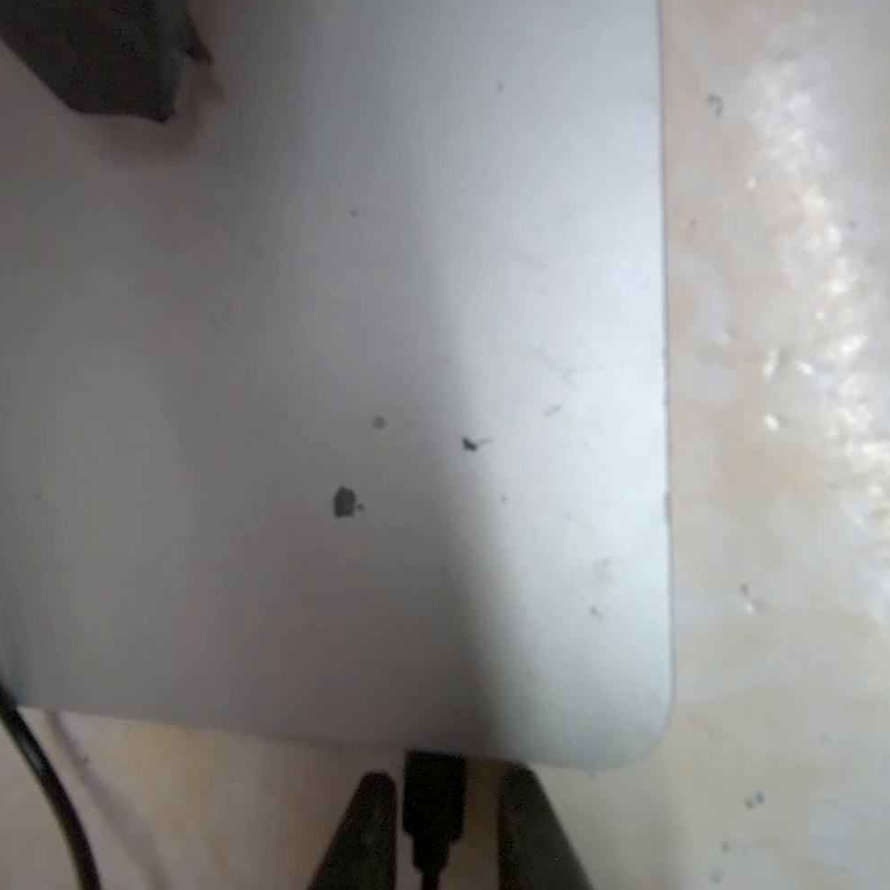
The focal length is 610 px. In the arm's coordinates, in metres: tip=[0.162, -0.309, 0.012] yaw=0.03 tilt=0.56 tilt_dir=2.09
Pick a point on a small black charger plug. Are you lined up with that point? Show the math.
Small black charger plug: pixel (435, 801)
Where the gripper would land: (439, 801)
Error right in the picture ≈ 0.000 m
Error up in the picture ≈ 0.001 m
Picture right, in the arm's axes = (cos(yaw), sin(yaw)) = (cos(0.03), sin(0.03)) = (1.000, 0.030)
Picture up, in the arm's axes = (-sin(yaw), cos(yaw)) = (-0.030, 1.000)
Move = error right × picture right + error up × picture up = 0.000 × (1.000, 0.030) + 0.001 × (-0.030, 1.000) = (0.000, 0.001) m
Goal = tip + move = (0.162, -0.309) + (0.000, 0.001) = (0.162, -0.308) m
Distance to move = √(0.000² + 0.001²) = 0.001 m
Lined up (within 0.02 m)? 0.001 < 0.02, so yes
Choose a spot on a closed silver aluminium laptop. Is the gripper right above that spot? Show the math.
Closed silver aluminium laptop: pixel (175, 391)
Where the gripper would land: (439, 801)
Error right in the picture ≈ -0.039 m
Error up in the picture ≈ 0.059 m
Picture right, in the arm's axes = (cos(yaw), sin(yaw)) = (cos(0.03), sin(0.03)) = (1.000, 0.030)
Picture up, in the arm's axes = (-sin(yaw), cos(yaw)) = (-0.030, 1.000)
Move = error right × picture right + error up × picture up = -0.039 × (1.000, 0.030) + 0.059 × (-0.030, 1.000) = (-0.041, 0.058) m
Goal = tip + move = (0.162, -0.309) + (-0.041, 0.058) = (0.121, -0.251) m
Distance to move = √((-0.041)² + 0.058²) = 0.071 m
Lined up (within 0.02 m)? 0.071 ≥ 0.02, so no
